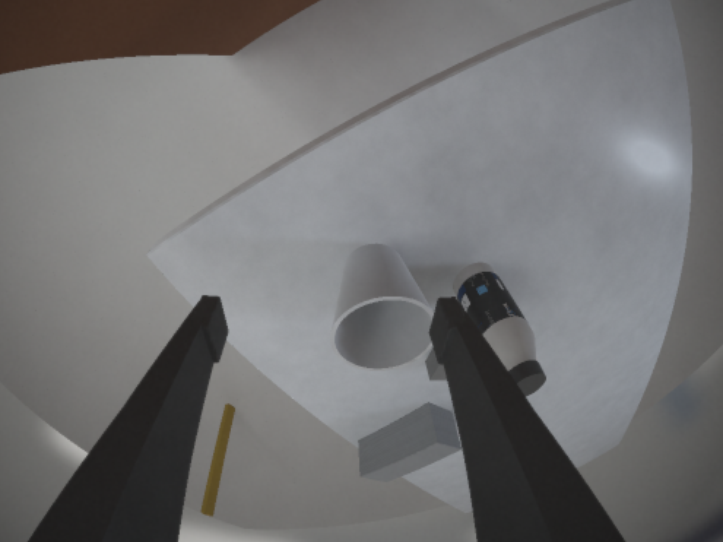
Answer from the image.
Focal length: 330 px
From the hand's current position, the spot at <105, 8> is to the left.
The straight-line distance between the gripper tips and the cup is 6.6 inches.
The Euclidean distance from the gripper fingertips to the block at <408, 443> is 14.8 inches.
The gripper's vertical error to the bottle, expressed in its own frame, is 3.3 inches down.
Centering the tool tip on the bottle calls for a sideways translation of 5.1 inches to the right.
In this camera frame, the fingers aim at the spot at <105, 8> once they move up.
The spot at <612, 206> lies to the gripper's right.
